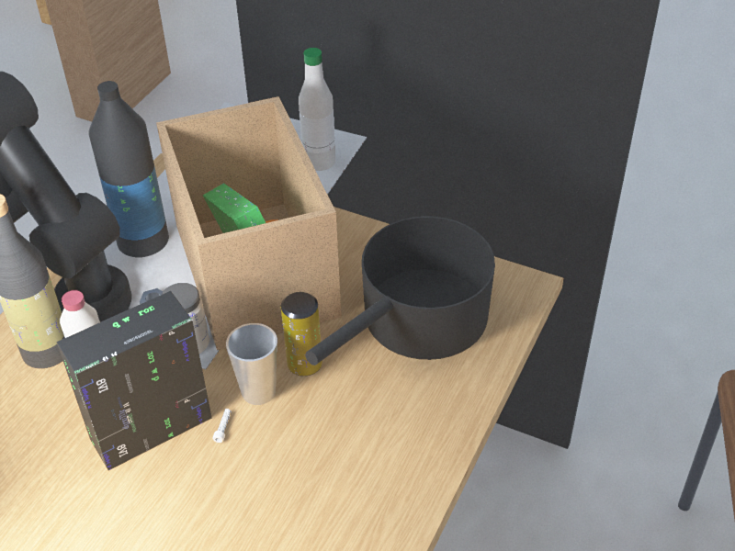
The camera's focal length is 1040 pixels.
Operator: Would you say the bottle near 317,113 or the bolt near 222,427 is farther from the camera?
Robot: The bottle.
Operator: Work out how far the pot near 422,279 is from the camera's viewpoint. Report lengths in metres.
Robot: 1.69 meters.
Operator: Less than 6 meters from the camera: is that where the surface at 93,44 is? (Y/N)
Robot: Y.
